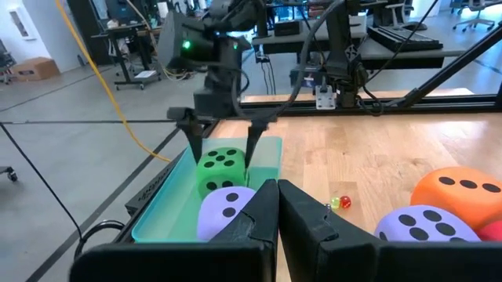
Give the depth of the translucent green tray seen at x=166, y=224 relative to the camera. Measure in cm. Roughly is fine. Number only.
Answer:
40
Lining up with the orange die seen at x=456, y=189 — what's the left/right and up/down move for the gripper, in cm? Roughly is fine. Number only. Positive means right and up.
Answer:
+24, -10
How far is the purple die seen at x=416, y=223 from the fingertips, broken down into sideways, up-down and forward-back, in cm? Roughly is fine. Number only. Use signs: + is right and up and forward.
Answer:
+17, -12, +13
How far are the gripper fingertips from the green die seen at x=220, y=172, in cm? Roughly is fine. Number only.
Answer:
31
Left or right of the claw is the translucent green tray?
Answer:
left
